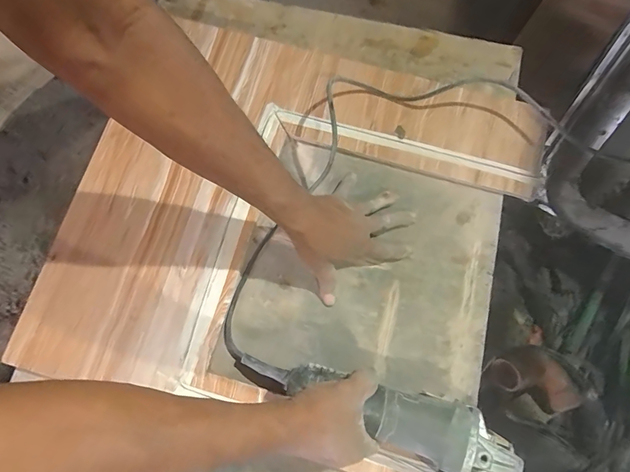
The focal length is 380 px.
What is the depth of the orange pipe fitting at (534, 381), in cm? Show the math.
Edges: (494, 357), (582, 403)
Real size ~ 19.7 cm
Size in pixels = sqrt((582 - 494)**2 + (403 - 357)**2) = 99 px
Distance from the camera = focal length * real size / size in pixels = 380 * 19.7 / 99 = 75.6 cm
